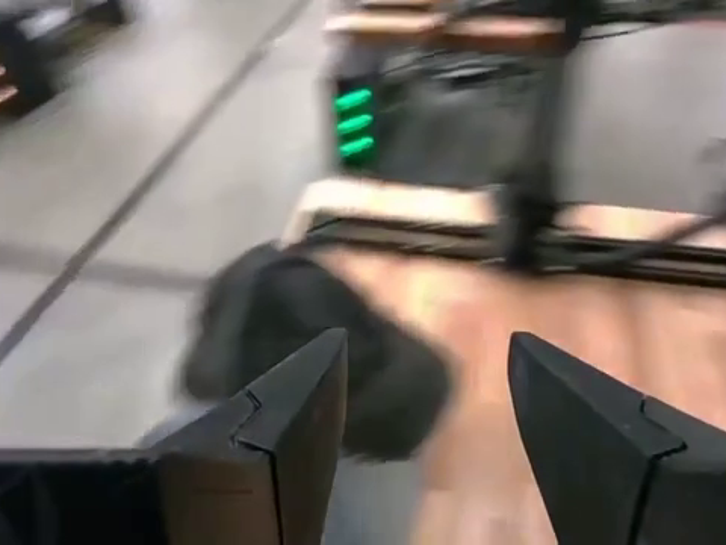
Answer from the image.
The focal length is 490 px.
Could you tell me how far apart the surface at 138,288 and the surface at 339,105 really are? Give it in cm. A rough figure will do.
Straight line: 116 cm.
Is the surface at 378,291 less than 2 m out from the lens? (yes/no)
Yes
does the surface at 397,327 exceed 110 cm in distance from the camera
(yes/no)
No
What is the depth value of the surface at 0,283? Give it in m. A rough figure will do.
Approximately 2.06 m.
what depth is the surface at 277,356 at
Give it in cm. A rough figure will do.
The surface at 277,356 sits about 44 cm away.
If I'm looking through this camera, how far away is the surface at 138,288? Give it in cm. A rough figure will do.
Its depth is about 199 cm.
